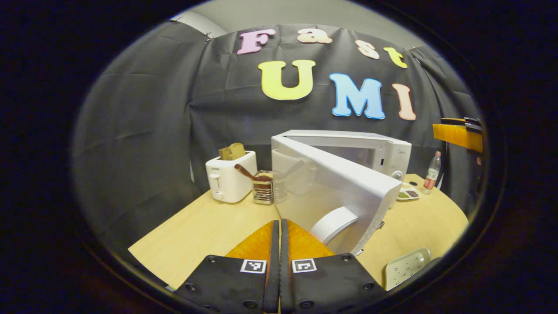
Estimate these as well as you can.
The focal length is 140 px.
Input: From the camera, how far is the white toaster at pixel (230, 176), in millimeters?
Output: around 453 millimeters
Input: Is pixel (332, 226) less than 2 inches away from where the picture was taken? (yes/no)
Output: no
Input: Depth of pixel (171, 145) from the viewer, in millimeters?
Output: around 632 millimeters
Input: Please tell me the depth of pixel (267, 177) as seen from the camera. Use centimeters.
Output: around 49.6 centimeters
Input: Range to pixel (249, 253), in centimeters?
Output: around 7.9 centimeters
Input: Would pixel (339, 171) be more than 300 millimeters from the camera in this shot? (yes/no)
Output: no
